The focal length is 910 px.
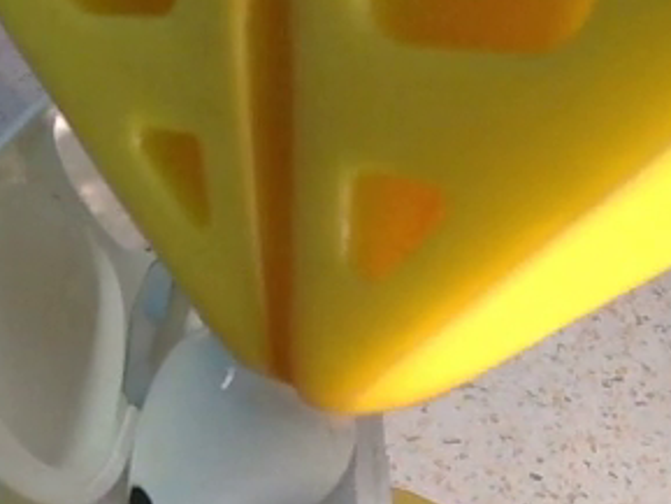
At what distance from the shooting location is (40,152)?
7.2cm

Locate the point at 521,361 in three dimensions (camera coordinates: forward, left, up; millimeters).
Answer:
(357, -70, -41)

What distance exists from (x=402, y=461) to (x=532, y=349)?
0.08 metres

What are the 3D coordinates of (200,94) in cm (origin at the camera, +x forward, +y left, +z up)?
(4.7, 0.7, 0.8)

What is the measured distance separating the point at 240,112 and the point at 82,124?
0.53 inches

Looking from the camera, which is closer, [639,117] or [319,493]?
[639,117]

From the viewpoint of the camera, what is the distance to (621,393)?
0.35 m

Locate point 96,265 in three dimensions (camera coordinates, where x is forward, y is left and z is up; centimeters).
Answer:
(7.1, 1.9, -0.1)

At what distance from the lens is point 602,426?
341mm

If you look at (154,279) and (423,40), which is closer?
(423,40)

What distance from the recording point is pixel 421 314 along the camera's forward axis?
0.04m

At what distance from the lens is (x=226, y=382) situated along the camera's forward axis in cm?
6.2

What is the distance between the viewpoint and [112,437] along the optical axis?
0.06 metres

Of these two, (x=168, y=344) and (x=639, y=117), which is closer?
(x=639, y=117)

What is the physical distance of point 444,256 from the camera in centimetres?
4.3

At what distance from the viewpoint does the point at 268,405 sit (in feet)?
0.20

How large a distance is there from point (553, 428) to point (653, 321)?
0.08 m

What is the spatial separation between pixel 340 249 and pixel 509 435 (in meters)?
0.30

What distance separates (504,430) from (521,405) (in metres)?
0.01

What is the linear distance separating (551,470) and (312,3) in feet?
1.00

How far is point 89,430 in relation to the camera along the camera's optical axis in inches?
2.33
